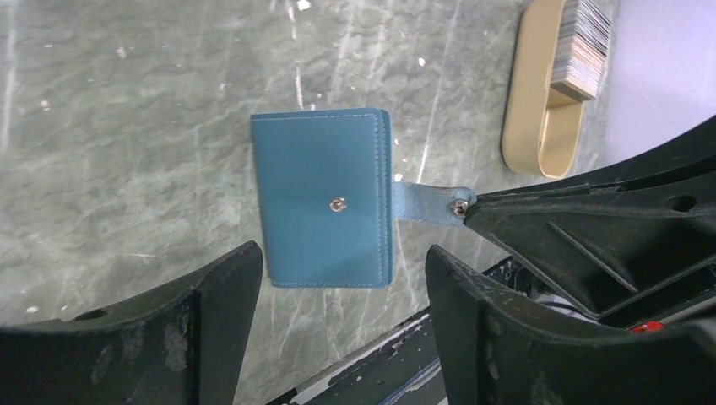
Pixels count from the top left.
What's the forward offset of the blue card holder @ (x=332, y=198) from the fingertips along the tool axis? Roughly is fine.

0.05 metres in the pointing direction.

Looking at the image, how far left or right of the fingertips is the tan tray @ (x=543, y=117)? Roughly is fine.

Probably 0.18 metres right.

